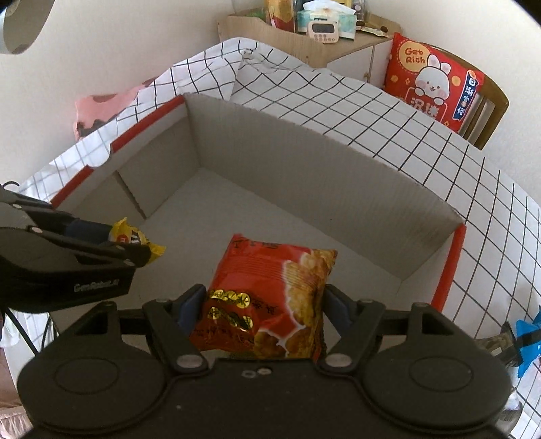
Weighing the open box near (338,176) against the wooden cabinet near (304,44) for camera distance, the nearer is the open box.
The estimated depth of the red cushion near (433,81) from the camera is 58.5 cm.
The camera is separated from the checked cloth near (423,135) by 32.5 cm.
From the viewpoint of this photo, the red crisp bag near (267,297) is 11.2 cm away.
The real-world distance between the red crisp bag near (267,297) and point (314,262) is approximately 3.4 cm.
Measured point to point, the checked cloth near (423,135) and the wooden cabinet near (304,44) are 30.9 cm apart.
